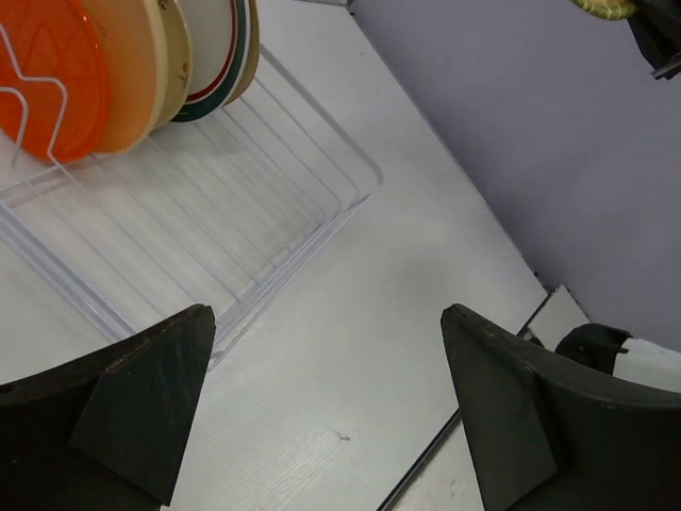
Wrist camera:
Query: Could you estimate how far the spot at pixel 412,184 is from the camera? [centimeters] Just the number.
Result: 68.6
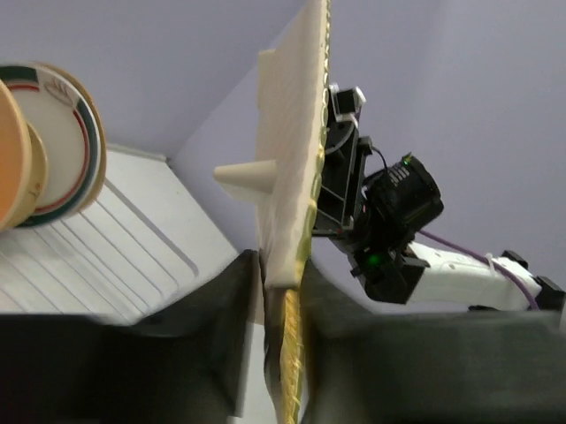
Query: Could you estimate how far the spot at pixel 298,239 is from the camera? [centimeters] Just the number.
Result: 11.3
